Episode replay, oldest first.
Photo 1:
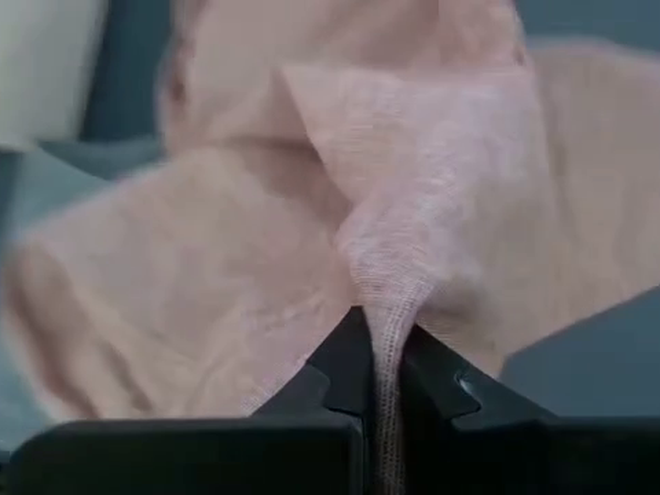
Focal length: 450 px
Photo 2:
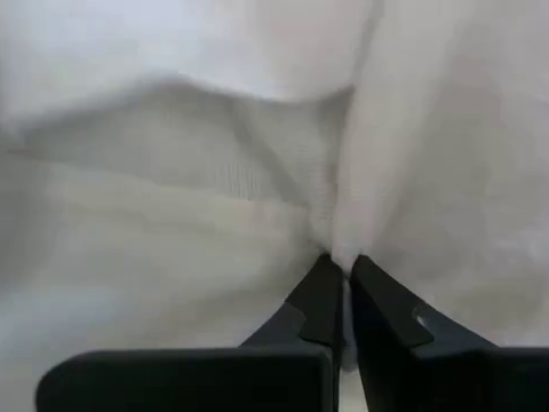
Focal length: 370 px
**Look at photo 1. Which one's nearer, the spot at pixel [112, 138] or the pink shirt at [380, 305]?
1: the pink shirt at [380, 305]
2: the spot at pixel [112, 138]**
1

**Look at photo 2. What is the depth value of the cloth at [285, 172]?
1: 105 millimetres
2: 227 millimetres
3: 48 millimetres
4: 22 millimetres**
1

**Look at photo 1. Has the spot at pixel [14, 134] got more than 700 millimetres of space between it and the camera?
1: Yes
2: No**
2

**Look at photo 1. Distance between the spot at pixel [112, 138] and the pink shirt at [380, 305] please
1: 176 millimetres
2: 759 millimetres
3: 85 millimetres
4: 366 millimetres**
4

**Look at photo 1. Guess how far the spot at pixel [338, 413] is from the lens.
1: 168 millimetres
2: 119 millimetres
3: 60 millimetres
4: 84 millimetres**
3

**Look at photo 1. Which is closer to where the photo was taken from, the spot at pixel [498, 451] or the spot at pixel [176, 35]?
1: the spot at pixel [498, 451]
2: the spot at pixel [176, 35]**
1

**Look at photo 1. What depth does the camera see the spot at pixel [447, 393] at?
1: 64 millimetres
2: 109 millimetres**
1

